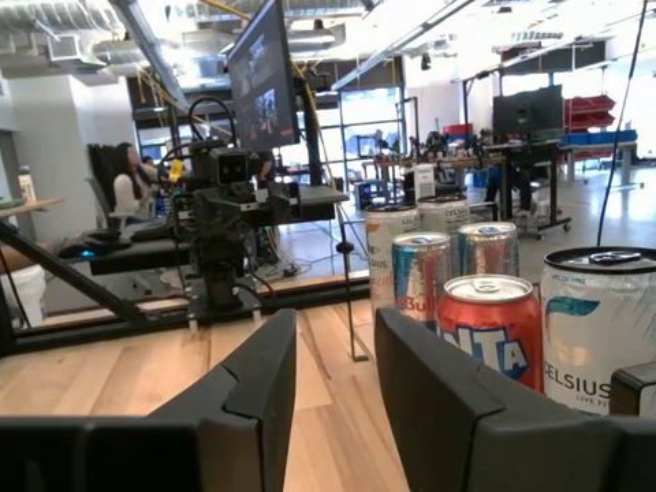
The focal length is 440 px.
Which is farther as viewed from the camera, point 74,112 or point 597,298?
point 74,112

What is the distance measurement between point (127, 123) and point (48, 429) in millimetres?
5730

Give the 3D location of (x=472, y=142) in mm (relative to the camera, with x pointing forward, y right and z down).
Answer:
(4971, 1573, -1134)

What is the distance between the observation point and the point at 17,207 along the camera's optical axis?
268.1 centimetres

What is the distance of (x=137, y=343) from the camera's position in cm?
68.1

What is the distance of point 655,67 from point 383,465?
6373mm

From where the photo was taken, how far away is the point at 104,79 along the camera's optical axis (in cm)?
495.7

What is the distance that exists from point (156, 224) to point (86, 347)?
26.67 inches

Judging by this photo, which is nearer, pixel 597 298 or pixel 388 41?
pixel 597 298

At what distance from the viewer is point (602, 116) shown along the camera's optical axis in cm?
479.5

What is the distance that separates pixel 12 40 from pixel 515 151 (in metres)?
5.303

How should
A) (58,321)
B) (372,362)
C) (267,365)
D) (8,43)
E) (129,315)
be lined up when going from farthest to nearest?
(8,43)
(58,321)
(129,315)
(372,362)
(267,365)

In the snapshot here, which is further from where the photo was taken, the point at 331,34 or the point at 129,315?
the point at 331,34

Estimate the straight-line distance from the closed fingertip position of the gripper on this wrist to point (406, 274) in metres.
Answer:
0.296

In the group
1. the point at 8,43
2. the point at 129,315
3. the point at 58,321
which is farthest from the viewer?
the point at 8,43

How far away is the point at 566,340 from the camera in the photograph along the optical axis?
240 millimetres

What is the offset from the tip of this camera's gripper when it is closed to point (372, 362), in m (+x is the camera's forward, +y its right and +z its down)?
(0.455, 0.052, 0.129)

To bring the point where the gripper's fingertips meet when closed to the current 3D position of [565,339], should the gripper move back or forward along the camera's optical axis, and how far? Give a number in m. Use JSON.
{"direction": "forward", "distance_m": 0.131}

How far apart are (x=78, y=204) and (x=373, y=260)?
5.463 meters

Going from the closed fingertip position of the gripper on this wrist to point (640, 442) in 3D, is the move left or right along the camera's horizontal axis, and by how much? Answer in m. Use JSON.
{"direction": "right", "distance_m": 0.022}

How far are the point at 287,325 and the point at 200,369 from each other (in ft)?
1.761

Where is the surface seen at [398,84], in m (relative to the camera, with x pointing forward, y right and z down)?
(5.476, 0.848, -1.981)

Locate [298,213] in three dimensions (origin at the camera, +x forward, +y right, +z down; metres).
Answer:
(0.653, -0.045, -0.047)

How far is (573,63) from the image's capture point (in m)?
5.387

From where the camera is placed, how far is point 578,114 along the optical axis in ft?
15.791

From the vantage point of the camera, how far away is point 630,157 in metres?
5.201

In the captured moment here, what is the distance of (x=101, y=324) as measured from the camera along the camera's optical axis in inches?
28.92
